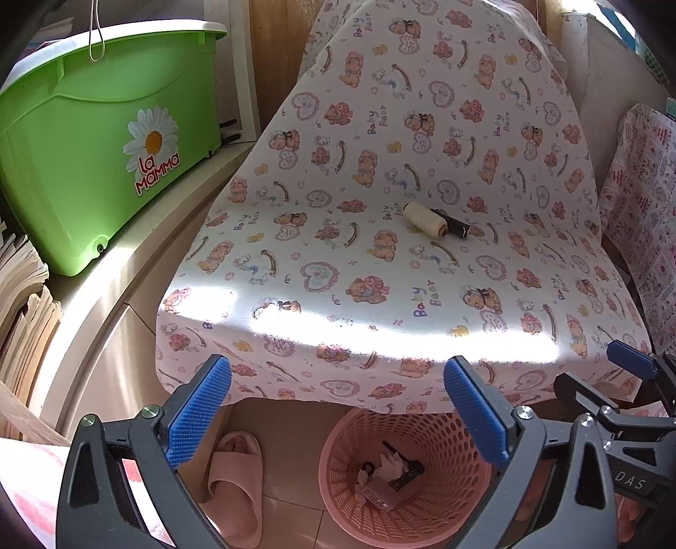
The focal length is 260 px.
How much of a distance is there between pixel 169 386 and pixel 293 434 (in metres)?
0.325

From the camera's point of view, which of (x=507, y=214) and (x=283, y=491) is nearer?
(x=507, y=214)

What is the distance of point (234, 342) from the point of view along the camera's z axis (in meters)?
0.194

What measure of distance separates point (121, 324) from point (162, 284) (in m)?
0.085

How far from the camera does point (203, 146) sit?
1.245 feet

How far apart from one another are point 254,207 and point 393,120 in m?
0.204

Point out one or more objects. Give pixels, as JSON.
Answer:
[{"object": "cream thread spool", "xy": [423, 218]}]

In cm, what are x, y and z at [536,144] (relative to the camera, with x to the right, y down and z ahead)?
(27.7, -19.1, 24.1)

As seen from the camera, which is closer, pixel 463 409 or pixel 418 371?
pixel 463 409

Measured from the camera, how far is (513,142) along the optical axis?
0.819 ft

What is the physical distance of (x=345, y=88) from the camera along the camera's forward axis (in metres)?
0.244

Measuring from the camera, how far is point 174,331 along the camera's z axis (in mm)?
214

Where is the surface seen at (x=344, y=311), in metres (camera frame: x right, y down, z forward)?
(0.006, 0.022, 0.194)

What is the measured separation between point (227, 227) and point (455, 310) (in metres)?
0.252

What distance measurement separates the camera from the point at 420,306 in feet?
0.638

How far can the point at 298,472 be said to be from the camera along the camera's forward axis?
1.398 ft

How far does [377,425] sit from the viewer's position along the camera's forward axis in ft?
1.348

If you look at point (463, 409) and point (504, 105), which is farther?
point (504, 105)
